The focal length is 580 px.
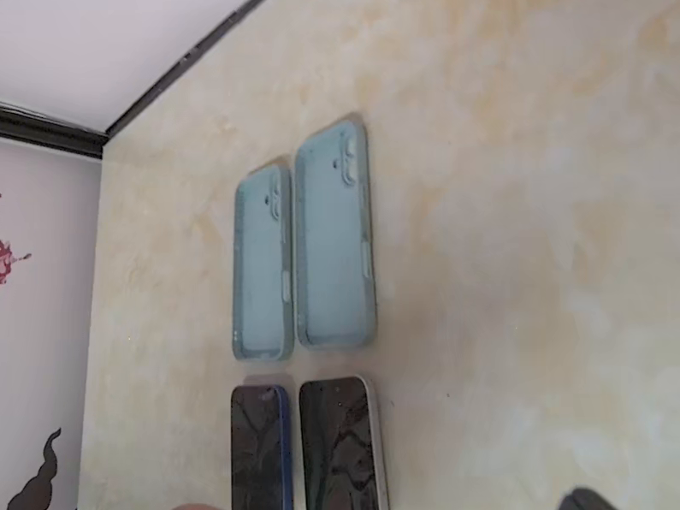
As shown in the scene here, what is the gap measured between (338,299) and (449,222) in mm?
103

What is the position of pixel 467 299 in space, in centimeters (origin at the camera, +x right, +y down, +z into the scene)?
(7.0, 2.2, 34.0)

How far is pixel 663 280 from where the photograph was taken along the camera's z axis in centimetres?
27.0

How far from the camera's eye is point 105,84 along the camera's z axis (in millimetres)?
737

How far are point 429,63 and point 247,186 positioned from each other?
0.207 m

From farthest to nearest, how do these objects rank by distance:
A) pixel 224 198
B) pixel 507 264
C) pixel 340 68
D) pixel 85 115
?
pixel 85 115, pixel 224 198, pixel 340 68, pixel 507 264

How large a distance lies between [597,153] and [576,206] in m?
0.026

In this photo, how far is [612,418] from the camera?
0.279 meters

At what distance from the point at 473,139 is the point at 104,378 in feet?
1.860

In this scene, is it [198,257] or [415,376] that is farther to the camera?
[198,257]

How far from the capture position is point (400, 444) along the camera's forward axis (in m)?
0.364

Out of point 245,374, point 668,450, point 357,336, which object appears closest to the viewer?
point 668,450

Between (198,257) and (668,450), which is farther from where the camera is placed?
(198,257)

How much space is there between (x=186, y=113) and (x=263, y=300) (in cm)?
26.7

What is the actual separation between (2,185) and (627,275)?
0.810 m

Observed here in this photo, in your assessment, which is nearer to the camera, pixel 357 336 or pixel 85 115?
pixel 357 336

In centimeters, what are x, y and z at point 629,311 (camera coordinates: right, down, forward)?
(12.8, 2.2, 27.8)

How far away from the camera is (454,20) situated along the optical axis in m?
0.364

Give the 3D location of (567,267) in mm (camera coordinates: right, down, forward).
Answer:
(110, 4, 300)

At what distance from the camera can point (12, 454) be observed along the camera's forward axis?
751mm

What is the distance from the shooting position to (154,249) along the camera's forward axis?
65.2 centimetres

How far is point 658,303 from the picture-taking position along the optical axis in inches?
10.64

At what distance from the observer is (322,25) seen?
466 mm
